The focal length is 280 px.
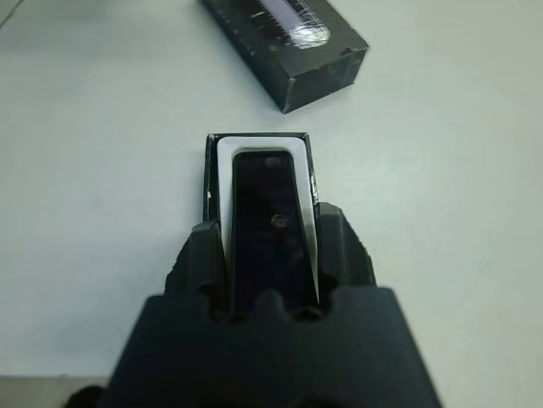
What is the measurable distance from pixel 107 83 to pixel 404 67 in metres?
0.190

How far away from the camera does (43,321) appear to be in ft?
0.389

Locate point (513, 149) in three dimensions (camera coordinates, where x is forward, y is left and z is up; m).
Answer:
(0.182, -0.156, 0.035)

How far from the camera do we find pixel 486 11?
0.786 ft

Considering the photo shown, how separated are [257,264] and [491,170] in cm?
16.0

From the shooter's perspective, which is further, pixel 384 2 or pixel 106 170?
pixel 384 2

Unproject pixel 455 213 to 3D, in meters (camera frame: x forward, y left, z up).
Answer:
(0.159, -0.104, -0.005)

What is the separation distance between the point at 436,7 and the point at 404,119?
124 mm

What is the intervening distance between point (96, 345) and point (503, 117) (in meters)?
0.270

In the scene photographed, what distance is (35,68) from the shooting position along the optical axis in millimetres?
173

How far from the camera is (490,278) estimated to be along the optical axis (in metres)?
0.144

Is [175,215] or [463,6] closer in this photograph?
[175,215]

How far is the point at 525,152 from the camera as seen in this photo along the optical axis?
7.15 inches

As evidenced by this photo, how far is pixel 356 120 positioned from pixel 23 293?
0.636ft

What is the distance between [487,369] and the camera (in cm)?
12.5

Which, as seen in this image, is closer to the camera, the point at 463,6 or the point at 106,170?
the point at 106,170

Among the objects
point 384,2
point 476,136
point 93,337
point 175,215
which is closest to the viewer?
point 93,337

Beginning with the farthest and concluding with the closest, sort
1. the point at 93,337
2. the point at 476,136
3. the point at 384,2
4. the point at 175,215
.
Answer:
the point at 384,2 → the point at 476,136 → the point at 175,215 → the point at 93,337

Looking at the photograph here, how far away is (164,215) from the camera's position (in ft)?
0.470

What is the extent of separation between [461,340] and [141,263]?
15.7cm

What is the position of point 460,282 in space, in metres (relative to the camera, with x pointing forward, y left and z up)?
(0.142, -0.098, -0.040)

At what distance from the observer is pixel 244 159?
134mm

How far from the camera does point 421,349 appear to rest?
12.7 centimetres
